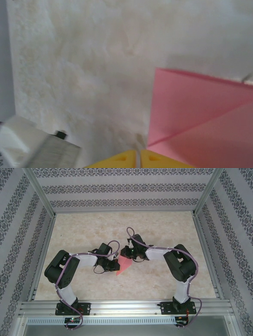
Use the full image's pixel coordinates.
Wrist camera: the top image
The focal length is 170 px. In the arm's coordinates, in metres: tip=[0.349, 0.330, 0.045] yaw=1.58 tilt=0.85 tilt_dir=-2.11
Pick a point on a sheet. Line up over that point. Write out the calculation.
Sheet: at (206, 118)
Going straight down, the gripper lands at: (167, 145)
Offset right in the picture ≈ 0.026 m
Offset up in the picture ≈ 0.022 m
Picture right, in the arm's axes = (cos(yaw), sin(yaw)) = (cos(1.58), sin(1.58)) = (-0.009, 1.000)
Picture up, in the arm's axes = (-sin(yaw), cos(yaw)) = (-1.000, -0.009)
Move = offset right × picture right + offset up × picture up = 0.026 × (-0.009, 1.000) + 0.022 × (-1.000, -0.009) = (-0.022, 0.026) m
Target = tip + move = (0.349, 0.330) + (-0.022, 0.026) = (0.327, 0.356) m
Distance to move = √((-0.022)² + 0.026²) = 0.034 m
Lined up before moving (within 0.02 m)? 0.034 ≥ 0.02, so no
